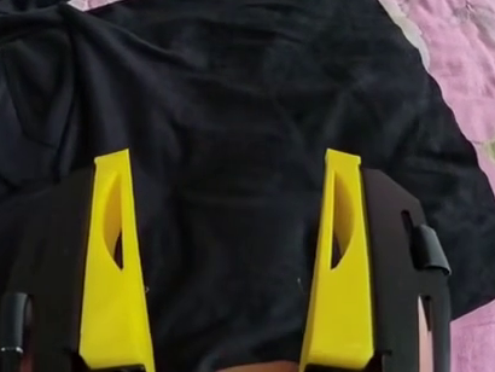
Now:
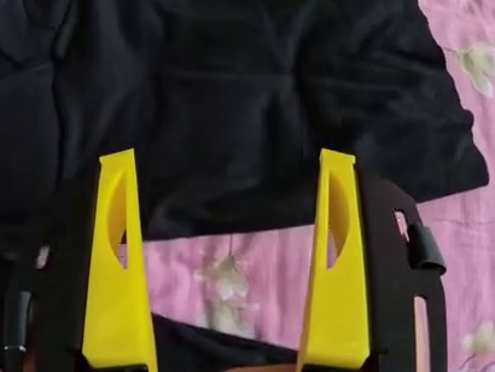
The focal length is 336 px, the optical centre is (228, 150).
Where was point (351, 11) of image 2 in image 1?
[380, 113]
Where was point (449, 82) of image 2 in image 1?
[483, 179]
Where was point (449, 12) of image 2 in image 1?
[471, 99]
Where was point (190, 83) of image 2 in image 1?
[217, 211]
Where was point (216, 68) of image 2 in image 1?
[244, 191]
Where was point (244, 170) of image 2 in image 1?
[289, 309]
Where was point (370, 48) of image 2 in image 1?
[403, 154]
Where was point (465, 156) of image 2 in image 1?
out of view
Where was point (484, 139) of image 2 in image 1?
out of view
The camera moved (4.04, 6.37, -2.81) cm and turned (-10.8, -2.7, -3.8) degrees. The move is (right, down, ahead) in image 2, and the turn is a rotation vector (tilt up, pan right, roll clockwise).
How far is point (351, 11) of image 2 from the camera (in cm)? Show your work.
In image 1: (380, 113)
Lens distortion: too large to triangulate
Estimated depth ≈ 33.0 cm
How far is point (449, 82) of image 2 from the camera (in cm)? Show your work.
In image 1: (483, 179)
Lens distortion: too large to triangulate
Estimated depth ≈ 29.6 cm
